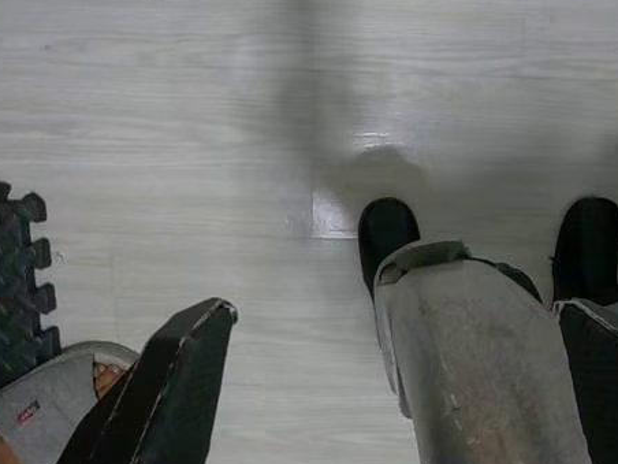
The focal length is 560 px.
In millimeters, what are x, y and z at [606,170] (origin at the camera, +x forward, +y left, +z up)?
(616, -345, 72)

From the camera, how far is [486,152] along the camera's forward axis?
0.624 metres

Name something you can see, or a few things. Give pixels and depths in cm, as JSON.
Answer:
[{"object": "pale wood floor", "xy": [324, 67], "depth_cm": 62.1}]

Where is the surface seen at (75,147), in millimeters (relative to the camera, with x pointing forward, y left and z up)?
(666, 268, 98)

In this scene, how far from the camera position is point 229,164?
2.142 ft

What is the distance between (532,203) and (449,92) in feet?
0.534

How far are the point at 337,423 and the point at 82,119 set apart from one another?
47.8 centimetres

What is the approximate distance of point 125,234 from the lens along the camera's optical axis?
682 mm

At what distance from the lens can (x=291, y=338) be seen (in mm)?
691

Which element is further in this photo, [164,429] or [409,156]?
[409,156]

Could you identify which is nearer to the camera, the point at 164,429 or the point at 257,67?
the point at 164,429

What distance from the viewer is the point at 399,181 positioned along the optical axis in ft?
2.098

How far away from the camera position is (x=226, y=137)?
64.7 cm

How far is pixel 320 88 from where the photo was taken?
0.626 metres

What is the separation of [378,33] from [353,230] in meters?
0.224

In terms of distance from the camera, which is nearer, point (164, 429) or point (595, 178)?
point (164, 429)

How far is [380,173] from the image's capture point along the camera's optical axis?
2.098ft

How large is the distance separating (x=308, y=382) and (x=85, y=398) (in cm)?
26.4
